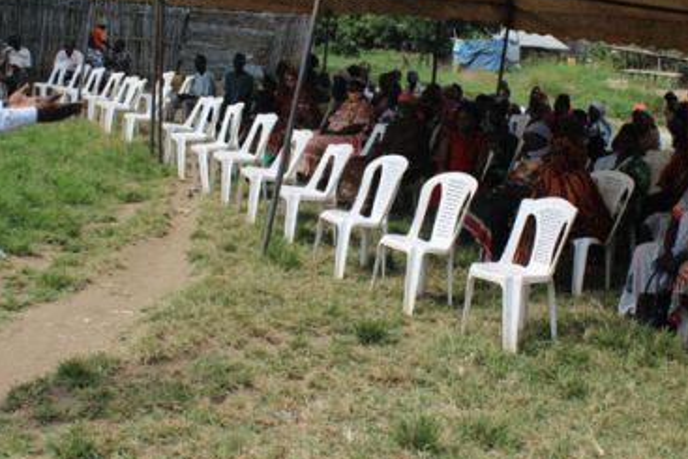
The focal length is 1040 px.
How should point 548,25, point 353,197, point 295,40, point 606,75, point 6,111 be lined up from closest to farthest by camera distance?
point 6,111
point 353,197
point 548,25
point 295,40
point 606,75

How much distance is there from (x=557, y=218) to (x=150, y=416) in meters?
2.85

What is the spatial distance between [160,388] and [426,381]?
1.37m

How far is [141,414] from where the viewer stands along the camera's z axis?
4.85 m

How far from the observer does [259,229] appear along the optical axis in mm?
9153

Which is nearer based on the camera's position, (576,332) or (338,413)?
(338,413)

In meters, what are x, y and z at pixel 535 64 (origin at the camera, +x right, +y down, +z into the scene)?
(7.64, -6.59, 41.02)

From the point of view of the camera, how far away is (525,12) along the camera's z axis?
506 inches

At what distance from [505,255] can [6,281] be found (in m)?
3.45

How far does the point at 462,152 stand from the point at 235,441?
5.53 m

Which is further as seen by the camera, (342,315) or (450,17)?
(450,17)

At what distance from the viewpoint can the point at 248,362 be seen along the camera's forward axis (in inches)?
222

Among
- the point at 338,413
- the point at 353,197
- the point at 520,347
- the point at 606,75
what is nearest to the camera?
the point at 338,413

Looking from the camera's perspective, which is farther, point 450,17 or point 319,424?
point 450,17

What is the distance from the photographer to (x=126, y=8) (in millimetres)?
21177

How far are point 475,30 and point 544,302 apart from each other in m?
37.1

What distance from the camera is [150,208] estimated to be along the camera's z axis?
33.6 feet

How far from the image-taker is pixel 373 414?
4986 millimetres

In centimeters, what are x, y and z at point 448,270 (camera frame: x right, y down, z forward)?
(71, 28, 704)

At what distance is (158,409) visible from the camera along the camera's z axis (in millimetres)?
4927

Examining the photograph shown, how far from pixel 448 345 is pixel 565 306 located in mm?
1420

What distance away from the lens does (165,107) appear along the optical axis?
1586 centimetres

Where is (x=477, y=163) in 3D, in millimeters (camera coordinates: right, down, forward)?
(1245, -614, 9644)
